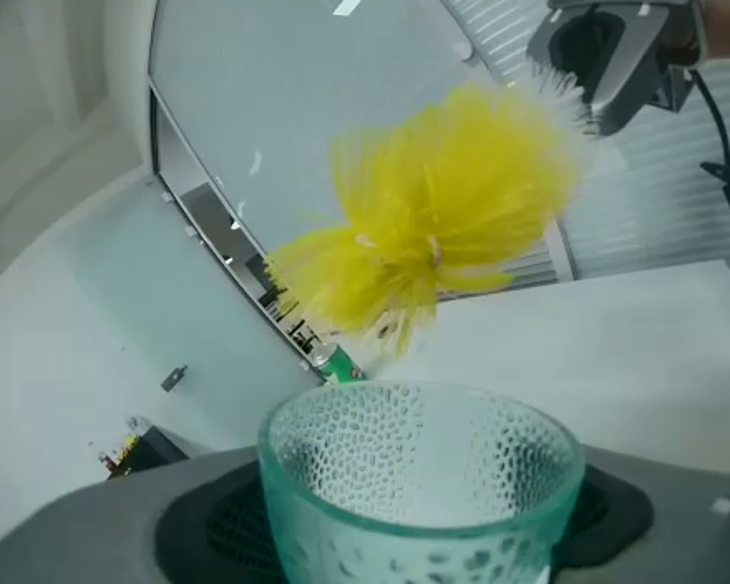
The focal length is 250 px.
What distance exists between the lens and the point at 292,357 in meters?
2.17

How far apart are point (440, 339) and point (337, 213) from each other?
0.48 metres

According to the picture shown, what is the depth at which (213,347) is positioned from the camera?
1.82m

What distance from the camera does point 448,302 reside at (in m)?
0.59

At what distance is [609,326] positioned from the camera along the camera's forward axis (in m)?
0.24

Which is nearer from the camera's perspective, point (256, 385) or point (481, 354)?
point (481, 354)

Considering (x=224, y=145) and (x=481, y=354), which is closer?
(x=481, y=354)

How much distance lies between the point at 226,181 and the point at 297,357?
157.4 centimetres

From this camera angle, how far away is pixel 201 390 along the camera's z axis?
1.71m

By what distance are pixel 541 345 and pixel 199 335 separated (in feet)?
7.03

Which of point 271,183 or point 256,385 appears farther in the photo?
point 256,385

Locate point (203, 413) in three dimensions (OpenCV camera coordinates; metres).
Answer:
(-1.266, 0.881, 1.673)

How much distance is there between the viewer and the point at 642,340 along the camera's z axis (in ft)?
0.63

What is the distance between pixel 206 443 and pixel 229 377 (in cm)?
55.2

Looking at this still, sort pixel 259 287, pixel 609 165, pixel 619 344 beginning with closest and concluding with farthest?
1. pixel 619 344
2. pixel 609 165
3. pixel 259 287

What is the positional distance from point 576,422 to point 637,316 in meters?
0.18

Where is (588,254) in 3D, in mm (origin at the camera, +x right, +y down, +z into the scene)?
(426, -85, 370)

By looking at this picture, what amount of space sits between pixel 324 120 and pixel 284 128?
16.4cm

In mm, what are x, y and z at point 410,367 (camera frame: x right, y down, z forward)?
(87, 148, 471)

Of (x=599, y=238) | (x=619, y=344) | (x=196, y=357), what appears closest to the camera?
(x=619, y=344)

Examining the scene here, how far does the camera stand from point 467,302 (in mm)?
535

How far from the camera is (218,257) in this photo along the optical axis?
196.9cm

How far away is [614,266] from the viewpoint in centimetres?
34.1
